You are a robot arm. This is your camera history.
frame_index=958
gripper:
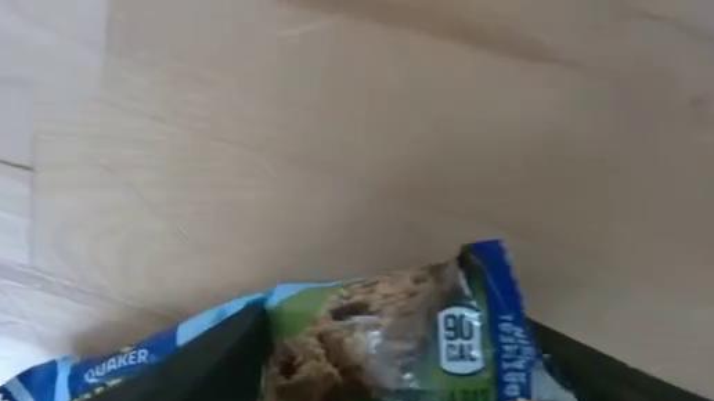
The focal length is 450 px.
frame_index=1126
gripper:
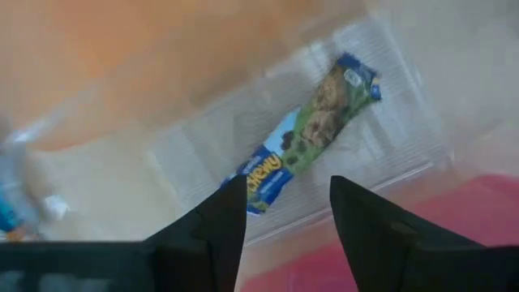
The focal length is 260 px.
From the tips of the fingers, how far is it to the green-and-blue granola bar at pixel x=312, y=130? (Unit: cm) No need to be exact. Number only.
6
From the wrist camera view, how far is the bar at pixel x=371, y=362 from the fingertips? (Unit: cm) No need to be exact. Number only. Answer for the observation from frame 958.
3
